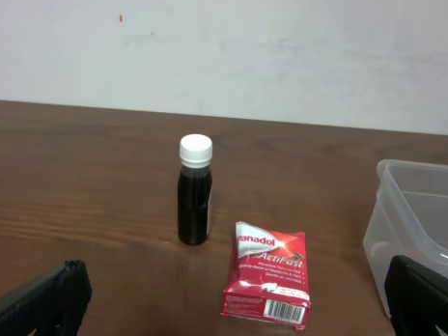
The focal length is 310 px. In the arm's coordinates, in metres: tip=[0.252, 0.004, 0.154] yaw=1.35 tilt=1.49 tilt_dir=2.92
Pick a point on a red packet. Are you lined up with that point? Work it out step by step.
Red packet: pixel (266, 279)
Going straight down, the gripper lands: below the image
Offset right in the image ~ 0.043 m
Offset up in the image ~ 0.105 m
Image right, in the arm's axes = (cos(yaw), sin(yaw)) = (cos(1.35), sin(1.35)) = (0.219, 0.976)
Image up, in the arm's axes = (-sin(yaw), cos(yaw)) = (-0.976, 0.219)
Move = offset right * image right + offset up * image up = 0.043 * (0.219, 0.976) + 0.105 * (-0.976, 0.219) = (-0.093, 0.065) m
New position = tip + move = (0.252, 0.004) + (-0.093, 0.065) = (0.159, 0.069) m
Distance to move = sqrt((-0.093)**2 + 0.065**2) = 0.113 m
Lined up (within 0.02 m)? 0.113 >= 0.02, so no
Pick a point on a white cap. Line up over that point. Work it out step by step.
White cap: pixel (196, 150)
Going straight down, the gripper lands: below the image
Offset right in the image ~ -0.025 m
Offset up in the image ~ 0.178 m
Image right, in the arm's axes = (cos(yaw), sin(yaw)) = (cos(1.35), sin(1.35)) = (0.219, 0.976)
Image up, in the arm's axes = (-sin(yaw), cos(yaw)) = (-0.976, 0.219)
Move = offset right * image right + offset up * image up = -0.025 * (0.219, 0.976) + 0.178 * (-0.976, 0.219) = (-0.179, 0.015) m
New position = tip + move = (0.252, 0.004) + (-0.179, 0.015) = (0.073, 0.019) m
Distance to move = sqrt((-0.179)**2 + 0.015**2) = 0.180 m
Lined up to begin with (within 0.02 m)? 0.180 >= 0.02, so no
